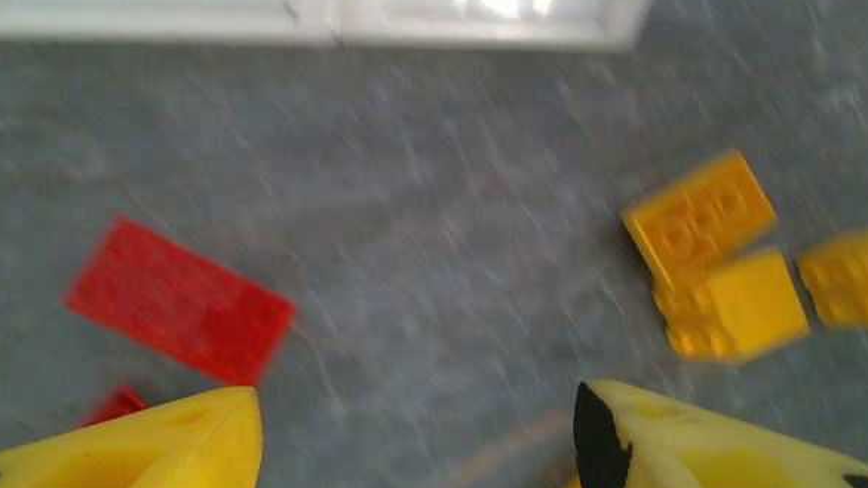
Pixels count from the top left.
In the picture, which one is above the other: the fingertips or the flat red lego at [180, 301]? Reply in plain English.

In the picture, the flat red lego at [180, 301] is above the fingertips.

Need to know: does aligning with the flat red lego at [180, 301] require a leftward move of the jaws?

Yes.

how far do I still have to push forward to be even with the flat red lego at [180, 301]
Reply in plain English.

The forward offset of the flat red lego at [180, 301] from the gripper's fingertips along the gripper's axis is 8 cm.

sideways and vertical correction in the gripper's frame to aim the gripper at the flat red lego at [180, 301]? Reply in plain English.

Aligning the claw with the flat red lego at [180, 301] in the gripper frame takes 7 cm left and 4 cm down.

